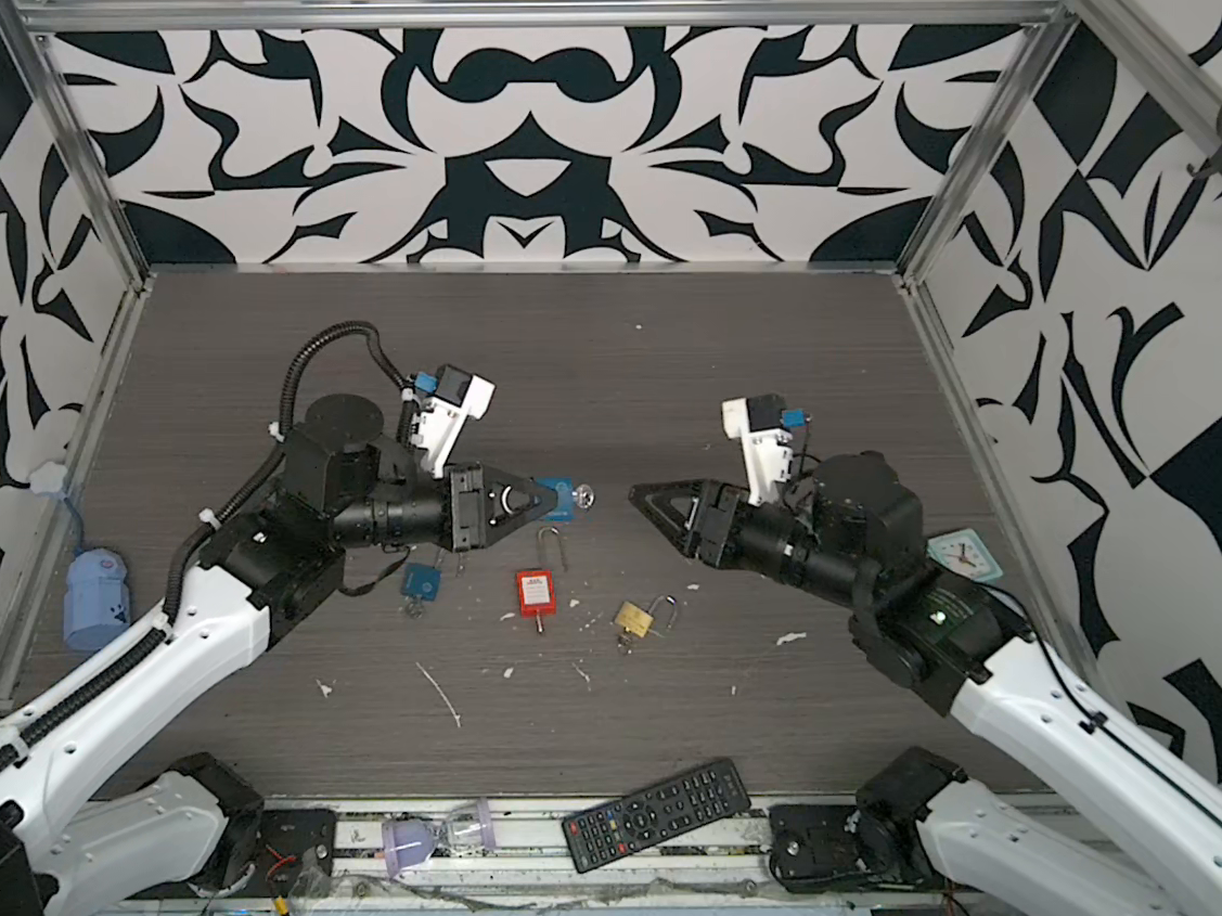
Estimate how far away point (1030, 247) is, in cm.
103.1
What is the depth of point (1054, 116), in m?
1.007
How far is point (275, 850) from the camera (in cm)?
74.9
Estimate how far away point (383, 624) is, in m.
0.894
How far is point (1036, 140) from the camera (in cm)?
102.2
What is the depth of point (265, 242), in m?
1.256
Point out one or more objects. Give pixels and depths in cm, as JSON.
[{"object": "brass padlock", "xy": [638, 620], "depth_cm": 89.7}, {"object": "red safety padlock", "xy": [536, 591], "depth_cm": 90.3}, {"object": "black remote control", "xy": [597, 837], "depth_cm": 75.6}, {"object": "clear safety glasses", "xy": [468, 830], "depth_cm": 75.9}]
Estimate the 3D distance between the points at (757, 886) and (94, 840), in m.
0.564
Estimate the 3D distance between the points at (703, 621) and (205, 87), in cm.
88.5
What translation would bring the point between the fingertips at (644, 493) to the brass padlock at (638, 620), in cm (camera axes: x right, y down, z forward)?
2.3, 16.5, 15.9
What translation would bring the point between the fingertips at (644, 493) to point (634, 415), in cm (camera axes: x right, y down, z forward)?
-2.0, -7.5, -6.2
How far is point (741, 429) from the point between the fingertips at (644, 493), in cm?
10.8
